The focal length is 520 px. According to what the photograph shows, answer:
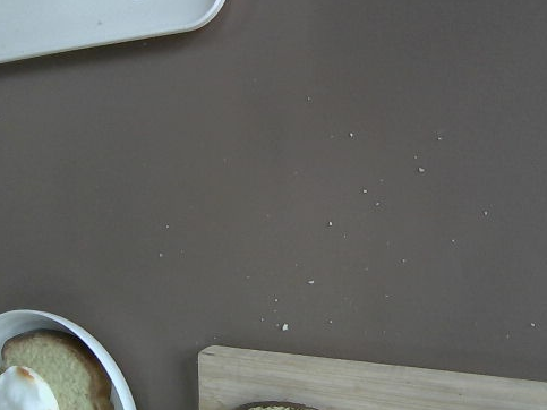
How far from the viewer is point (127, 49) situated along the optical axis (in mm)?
402

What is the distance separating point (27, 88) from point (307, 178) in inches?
10.46

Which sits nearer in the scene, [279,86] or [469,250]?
[469,250]

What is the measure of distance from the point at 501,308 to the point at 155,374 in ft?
0.809

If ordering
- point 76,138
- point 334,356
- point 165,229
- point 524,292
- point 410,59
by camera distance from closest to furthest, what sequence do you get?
1. point 524,292
2. point 410,59
3. point 334,356
4. point 165,229
5. point 76,138

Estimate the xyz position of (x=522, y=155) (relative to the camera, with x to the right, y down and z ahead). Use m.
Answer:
(0.138, -0.027, 0.284)

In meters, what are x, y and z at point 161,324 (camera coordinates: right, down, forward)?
(-0.082, 0.088, 0.391)

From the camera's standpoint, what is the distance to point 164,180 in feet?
1.275

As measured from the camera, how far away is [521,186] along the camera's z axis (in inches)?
11.20

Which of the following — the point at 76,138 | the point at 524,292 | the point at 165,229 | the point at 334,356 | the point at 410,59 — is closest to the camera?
the point at 524,292

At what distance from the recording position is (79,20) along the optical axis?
419 mm

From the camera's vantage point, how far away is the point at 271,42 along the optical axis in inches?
13.74

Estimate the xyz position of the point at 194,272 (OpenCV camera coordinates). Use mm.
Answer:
(-56, 48, 378)

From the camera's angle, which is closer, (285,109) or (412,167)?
(412,167)

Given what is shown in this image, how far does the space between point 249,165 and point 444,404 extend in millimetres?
190

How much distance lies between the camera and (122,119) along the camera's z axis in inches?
15.92

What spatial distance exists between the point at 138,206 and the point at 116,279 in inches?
2.34

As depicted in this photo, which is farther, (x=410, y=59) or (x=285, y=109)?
(x=285, y=109)

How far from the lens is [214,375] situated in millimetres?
352

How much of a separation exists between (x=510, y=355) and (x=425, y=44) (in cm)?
18.5

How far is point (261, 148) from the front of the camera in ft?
1.161

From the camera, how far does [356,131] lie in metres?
0.325

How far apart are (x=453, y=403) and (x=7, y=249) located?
377 millimetres
